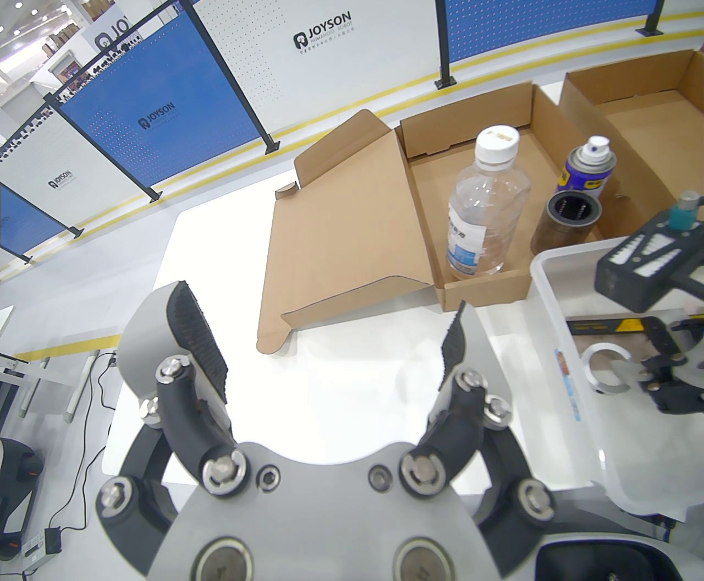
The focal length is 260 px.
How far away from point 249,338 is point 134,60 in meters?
2.56

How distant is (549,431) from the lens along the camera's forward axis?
0.24 m

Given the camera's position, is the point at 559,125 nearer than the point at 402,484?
No

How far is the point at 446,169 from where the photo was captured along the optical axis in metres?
0.43

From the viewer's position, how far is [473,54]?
1.80 m

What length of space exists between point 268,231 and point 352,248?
22.3 cm

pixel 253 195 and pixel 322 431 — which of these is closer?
pixel 322 431

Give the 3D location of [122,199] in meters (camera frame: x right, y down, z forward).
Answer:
(-2.326, -1.038, 2.796)

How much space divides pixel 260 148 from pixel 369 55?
1.16 meters

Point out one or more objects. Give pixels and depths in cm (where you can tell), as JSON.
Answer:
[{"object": "dark cylindrical bearing", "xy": [565, 219], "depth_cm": 25.8}, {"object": "clear plastic bin", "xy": [551, 309]}, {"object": "spray can", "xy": [589, 164], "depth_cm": 24.8}, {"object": "clear water bottle", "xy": [487, 204]}]

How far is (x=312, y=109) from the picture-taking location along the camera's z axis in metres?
2.14

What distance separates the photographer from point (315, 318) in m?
0.34

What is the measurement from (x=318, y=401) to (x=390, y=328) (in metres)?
0.13

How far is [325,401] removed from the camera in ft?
1.10

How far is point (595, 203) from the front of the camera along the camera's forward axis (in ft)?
0.83

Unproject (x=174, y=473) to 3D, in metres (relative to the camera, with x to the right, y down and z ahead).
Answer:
(-0.227, 0.258, 0.362)

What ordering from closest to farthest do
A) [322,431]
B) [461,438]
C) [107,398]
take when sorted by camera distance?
[461,438], [322,431], [107,398]

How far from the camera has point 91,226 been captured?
2916mm
